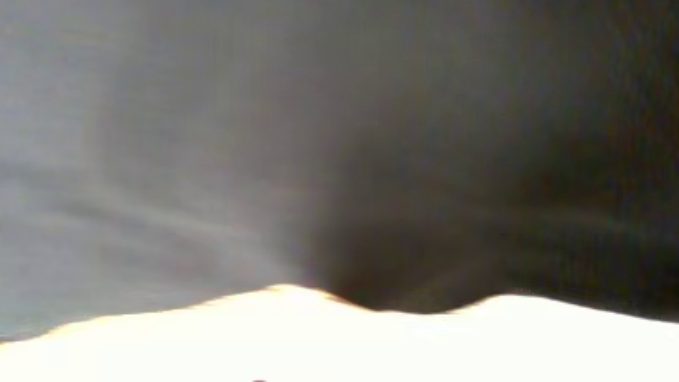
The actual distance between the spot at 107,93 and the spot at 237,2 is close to 4.7 cm.
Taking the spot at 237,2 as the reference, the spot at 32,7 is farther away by 2.0 cm.
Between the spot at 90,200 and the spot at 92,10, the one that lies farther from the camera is the spot at 90,200.
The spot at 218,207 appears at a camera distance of 13.9 cm.
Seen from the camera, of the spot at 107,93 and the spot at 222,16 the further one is the spot at 107,93.
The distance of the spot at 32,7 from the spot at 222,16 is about 5.6 cm.
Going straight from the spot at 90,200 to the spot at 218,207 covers 4.7 cm.
